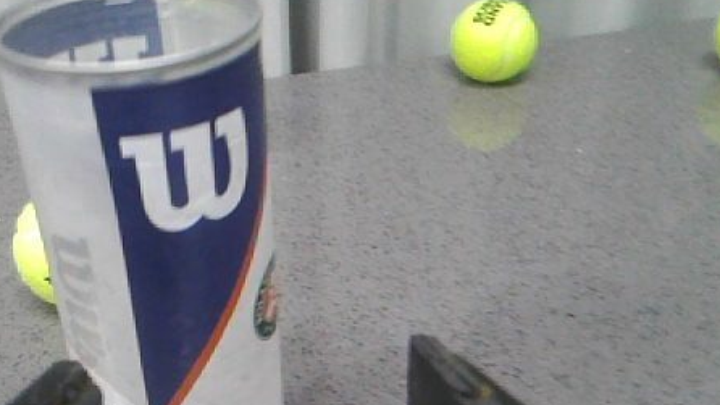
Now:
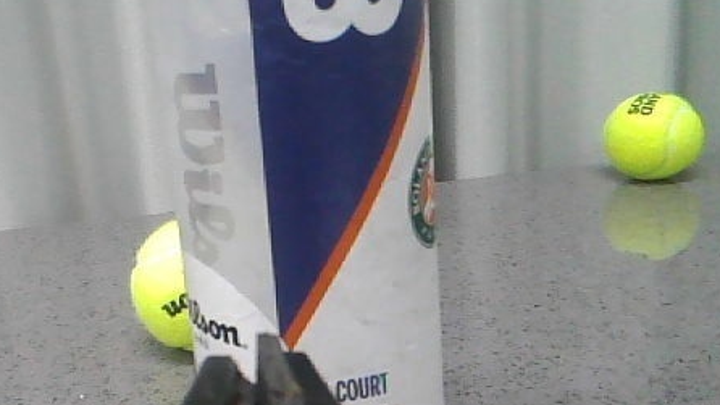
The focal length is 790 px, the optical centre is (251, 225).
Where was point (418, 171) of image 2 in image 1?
[261, 292]
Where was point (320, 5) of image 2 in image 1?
[176, 205]
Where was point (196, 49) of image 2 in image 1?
[69, 224]
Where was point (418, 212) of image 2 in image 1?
[261, 320]
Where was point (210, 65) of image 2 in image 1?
[83, 239]
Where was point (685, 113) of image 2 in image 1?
[522, 23]
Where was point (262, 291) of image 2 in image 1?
[135, 393]
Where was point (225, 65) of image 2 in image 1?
[95, 241]
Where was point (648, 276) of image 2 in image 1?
[468, 211]
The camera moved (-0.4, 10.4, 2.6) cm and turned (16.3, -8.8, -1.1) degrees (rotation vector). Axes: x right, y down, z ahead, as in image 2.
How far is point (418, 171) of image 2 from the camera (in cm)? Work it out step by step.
Same point in image 1: (261, 292)
Lens distortion: small
Corrected for the turn = (261, 292) rotated by (-16.3, 8.8, 1.1) degrees = (386, 535)
Disparity in y = 535 - 171 = 364 px
Pixels from centre = 535 - 225 = 310 px
Depth = (focal length × move down - pixels from centre × move ahead) / disparity = (790 × 10.4 - 310 × 2.6) / 364 = (8216 - 806) / 364 = 7410 / 364 = 20.4 cm
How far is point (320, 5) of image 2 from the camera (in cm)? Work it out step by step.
Same point in image 1: (176, 205)
Lens distortion: small
Corrected for the turn = (176, 205) rotated by (-16.3, 8.8, 1.1) degrees = (296, 434)
Disparity in y = 434 - 5 = 429 px
Pixels from centre = 434 - 225 = 209 px
Depth = (focal length × move down - pixels from centre × move ahead) / disparity = (790 × 10.4 - 209 × 2.6) / 429 = (8216 - 543.4) / 429 = 7672.6 / 429 = 17.9 cm
